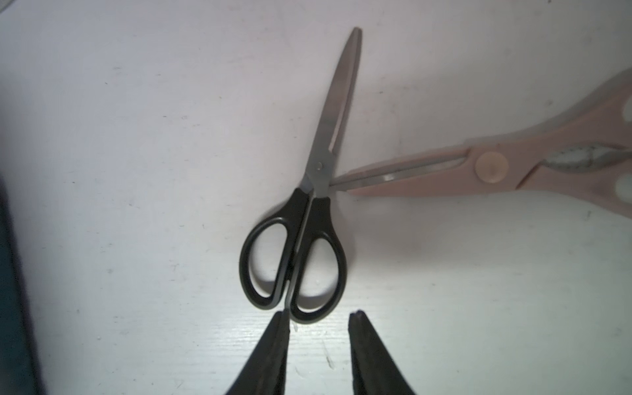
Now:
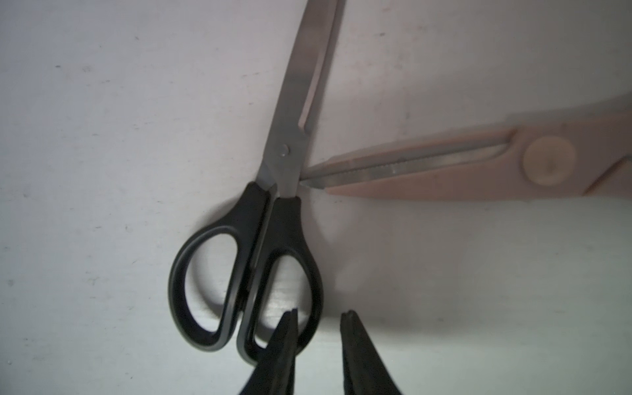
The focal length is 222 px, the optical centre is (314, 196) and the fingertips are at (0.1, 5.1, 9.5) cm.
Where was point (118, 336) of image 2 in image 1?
[190, 310]
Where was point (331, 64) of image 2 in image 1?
[349, 111]
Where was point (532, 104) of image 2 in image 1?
[479, 132]
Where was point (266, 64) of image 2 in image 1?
[306, 111]
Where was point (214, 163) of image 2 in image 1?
[270, 176]
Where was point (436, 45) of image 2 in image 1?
[416, 98]
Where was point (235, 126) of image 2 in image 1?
[285, 151]
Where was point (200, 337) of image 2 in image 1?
[259, 300]
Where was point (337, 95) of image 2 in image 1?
[353, 130]
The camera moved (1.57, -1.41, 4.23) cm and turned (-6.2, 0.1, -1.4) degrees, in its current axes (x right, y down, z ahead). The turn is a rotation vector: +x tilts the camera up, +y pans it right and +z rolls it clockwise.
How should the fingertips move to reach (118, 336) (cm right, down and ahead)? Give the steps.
In image 1: (190, 310)
Lens distortion: small
With the camera's turn undone = (190, 310) rotated by (6.2, -0.1, 1.4) degrees = (193, 278)
Parallax in x = 193 − 118 = 75 px
Pixels from centre = 193 − 314 = -121 px
Depth = (focal length × move right − pixels from centre × move ahead) ÷ parallax = (222 × 1.57 − (-121) × 4.23) ÷ 75 = (348.54 − (-511.83)) ÷ 75 = 860.37 ÷ 75 = 11.5 cm
Right of the camera ≈ -10.2 cm
Down from the camera ≈ 6.8 cm
From the fingertips = (right, down, depth) − fingertips = (-10.2, 6.8, 11.5) − (0.1, 5.1, 9.5) = (-10.3, 1.7, 2.0) cm
Would the fingertips close on that exact spot? no
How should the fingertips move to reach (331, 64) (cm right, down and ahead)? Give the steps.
In image 1: (349, 111)
Lens distortion: small
With the camera's turn undone = (349, 111) rotated by (6.2, -0.1, 1.4) degrees = (353, 83)
Parallax in x = 353 − 331 = 22 px
Pixels from centre = 353 − 314 = 39 px
Depth = (focal length × move right − pixels from centre × move ahead) ÷ parallax = (222 × 1.57 − 39 × 4.23) ÷ 22 = (348.54 − 164.97) ÷ 22 = 183.57 ÷ 22 = 8.3 cm
Right of the camera ≈ 0.6 cm
Down from the camera ≈ -4.6 cm
From the fingertips = (right, down, depth) − fingertips = (0.6, -4.6, 8.3) − (0.1, 5.1, 9.5) = (0.5, -9.7, -1.2) cm
Would the fingertips close on that exact spot? no
